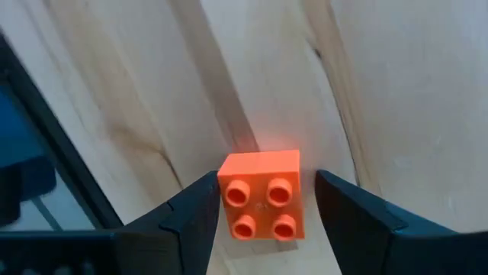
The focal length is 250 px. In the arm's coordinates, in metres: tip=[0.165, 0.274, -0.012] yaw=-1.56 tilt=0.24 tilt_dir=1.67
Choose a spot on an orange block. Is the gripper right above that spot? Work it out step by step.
Orange block: pixel (258, 176)
Going straight down, the gripper lands at: (273, 180)
Offset right in the picture ≈ -0.003 m
Offset up in the picture ≈ 0.011 m
Picture right, in the arm's axes = (cos(yaw), sin(yaw)) = (cos(-1.56), sin(-1.56)) = (0.011, -1.000)
Picture up, in the arm's axes = (-sin(yaw), cos(yaw)) = (1.000, 0.011)
Move = offset right × picture right + offset up × picture up = -0.003 × (0.011, -1.000) + 0.011 × (1.000, 0.011) = (0.011, 0.003) m
Target = tip + move = (0.165, 0.274) + (0.011, 0.003) = (0.176, 0.277) m
Length of the move = √(0.011² + 0.003²) = 0.011 m
Lined up (within 0.02 m)? 0.011 < 0.02, so yes
